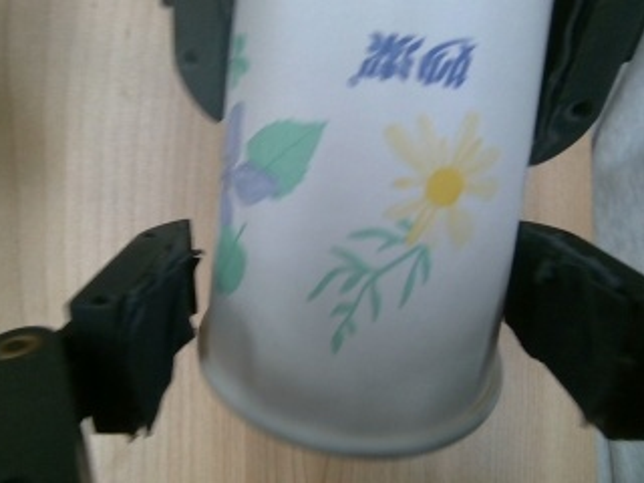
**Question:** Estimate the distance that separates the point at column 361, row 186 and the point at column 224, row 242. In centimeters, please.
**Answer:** About 3.2 cm

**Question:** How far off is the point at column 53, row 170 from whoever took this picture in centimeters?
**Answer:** About 16.8 cm

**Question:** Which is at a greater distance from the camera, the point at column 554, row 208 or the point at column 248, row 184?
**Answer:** The point at column 554, row 208

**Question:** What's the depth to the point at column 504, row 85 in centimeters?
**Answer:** About 6.2 cm

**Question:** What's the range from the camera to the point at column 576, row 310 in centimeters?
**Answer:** About 7.5 cm

